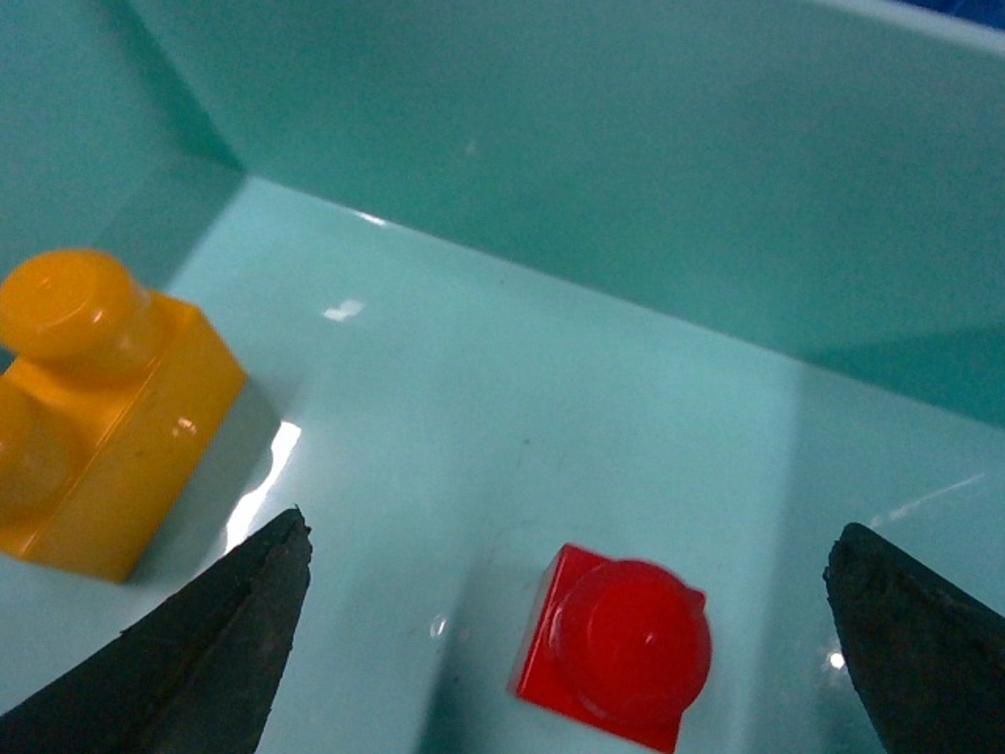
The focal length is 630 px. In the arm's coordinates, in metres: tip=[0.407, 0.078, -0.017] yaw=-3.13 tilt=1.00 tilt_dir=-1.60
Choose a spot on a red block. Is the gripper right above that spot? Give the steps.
Red block: pixel (617, 643)
Where the gripper would land: (531, 599)
Error right in the picture ≈ 0.010 m
Error up in the picture ≈ -0.015 m
Picture right, in the arm's axes = (cos(yaw), sin(yaw)) = (cos(-3.13), sin(-3.13)) = (-1.000, -0.012)
Picture up, in the arm's axes = (-sin(yaw), cos(yaw)) = (0.012, -1.000)
Move = error right × picture right + error up × picture up = 0.010 × (-1.000, -0.012) + (-0.015) × (0.012, -1.000) = (-0.010, 0.015) m
New position = tip + move = (0.407, 0.078) + (-0.010, 0.015) = (0.397, 0.093) m
Distance to move = √((-0.010)² + 0.015²) = 0.018 m
Lined up (within 0.02 m)? 0.018 < 0.02, so yes
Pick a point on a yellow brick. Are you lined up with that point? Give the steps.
Yellow brick: pixel (96, 417)
Where the gripper would land: (531, 599)
Error right in the picture ≈ -0.095 m
Error up in the picture ≈ 0.028 m
Picture right, in the arm's axes = (cos(yaw), sin(yaw)) = (cos(-3.13), sin(-3.13)) = (-1.000, -0.012)
Picture up, in the arm's axes = (-sin(yaw), cos(yaw)) = (0.012, -1.000)
Move = error right × picture right + error up × picture up = -0.095 × (-1.000, -0.012) + 0.028 × (0.012, -1.000) = (0.095, -0.027) m
New position = tip + move = (0.407, 0.078) + (0.095, -0.027) = (0.502, 0.051) m
Distance to move = √(0.095² + (-0.027)²) = 0.099 m
Lined up (within 0.02 m)? 0.099 ≥ 0.02, so no
